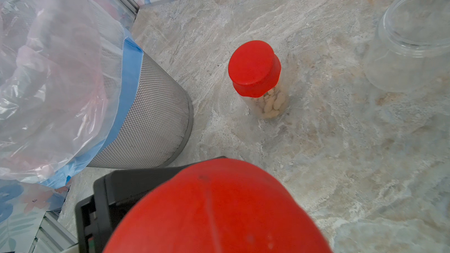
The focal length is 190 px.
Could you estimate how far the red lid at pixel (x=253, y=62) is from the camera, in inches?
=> About 9.9 in.
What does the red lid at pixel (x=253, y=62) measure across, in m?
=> It measures about 0.064 m.
